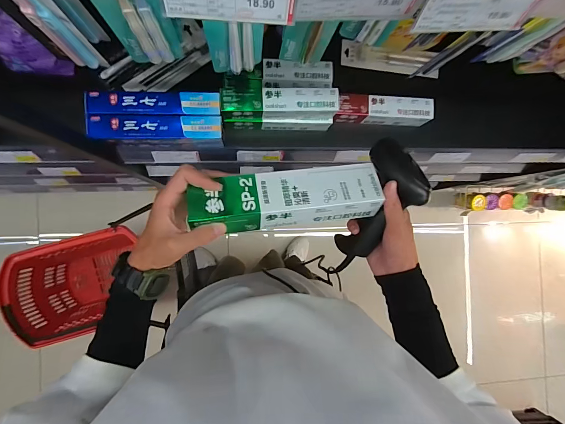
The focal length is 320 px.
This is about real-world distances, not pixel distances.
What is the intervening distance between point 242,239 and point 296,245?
24.4 centimetres

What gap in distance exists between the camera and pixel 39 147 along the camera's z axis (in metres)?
0.642

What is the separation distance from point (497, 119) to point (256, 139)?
0.674 meters

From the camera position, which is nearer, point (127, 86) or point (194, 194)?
point (194, 194)

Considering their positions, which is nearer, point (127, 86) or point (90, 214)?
point (127, 86)

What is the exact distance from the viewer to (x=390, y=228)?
38.3cm

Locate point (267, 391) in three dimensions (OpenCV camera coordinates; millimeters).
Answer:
(-13, 155, 276)

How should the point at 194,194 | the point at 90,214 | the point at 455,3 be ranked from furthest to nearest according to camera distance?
the point at 90,214
the point at 194,194
the point at 455,3

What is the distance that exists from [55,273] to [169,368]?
1.189 m

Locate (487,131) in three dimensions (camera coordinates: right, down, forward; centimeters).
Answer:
(58.0, -22.9, 90.4)

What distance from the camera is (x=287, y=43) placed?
436 mm

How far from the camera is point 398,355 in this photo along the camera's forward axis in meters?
0.362

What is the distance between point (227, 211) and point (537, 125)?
886 millimetres

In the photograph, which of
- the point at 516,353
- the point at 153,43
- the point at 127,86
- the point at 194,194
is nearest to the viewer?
the point at 194,194

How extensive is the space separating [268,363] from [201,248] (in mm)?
1140

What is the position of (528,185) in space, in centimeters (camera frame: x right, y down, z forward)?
(86.6, -9.4, 112.2)

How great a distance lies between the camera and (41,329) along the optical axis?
109.8 cm

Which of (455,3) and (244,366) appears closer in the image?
(455,3)

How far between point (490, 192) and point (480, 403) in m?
1.243

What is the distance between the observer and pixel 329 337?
349mm

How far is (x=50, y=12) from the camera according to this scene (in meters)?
0.336

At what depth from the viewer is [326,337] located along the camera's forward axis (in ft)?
1.142

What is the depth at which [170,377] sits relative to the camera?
1.016 feet
